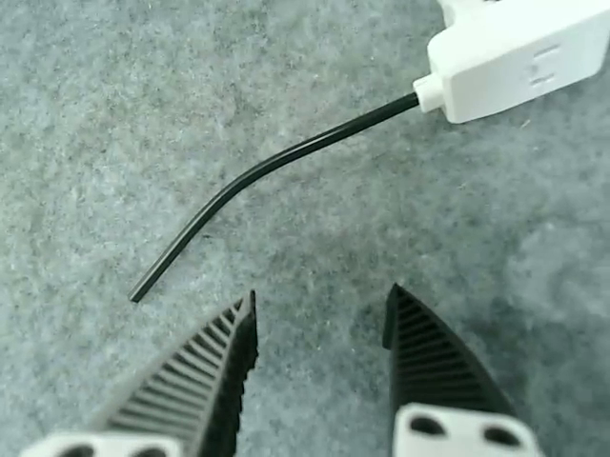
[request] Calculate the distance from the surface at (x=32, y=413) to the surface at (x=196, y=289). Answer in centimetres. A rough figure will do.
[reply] That's roughly 8 cm.
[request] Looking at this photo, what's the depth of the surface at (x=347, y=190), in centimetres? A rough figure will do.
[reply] It's roughly 16 cm from the lens.
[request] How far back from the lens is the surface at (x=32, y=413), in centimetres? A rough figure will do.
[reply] Roughly 17 cm from the viewpoint.
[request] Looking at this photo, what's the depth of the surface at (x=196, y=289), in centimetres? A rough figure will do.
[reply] 16 cm, roughly.
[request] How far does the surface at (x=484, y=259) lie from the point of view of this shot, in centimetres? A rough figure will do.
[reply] Estimated at 14 cm.
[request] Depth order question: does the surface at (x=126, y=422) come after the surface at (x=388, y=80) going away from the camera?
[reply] No
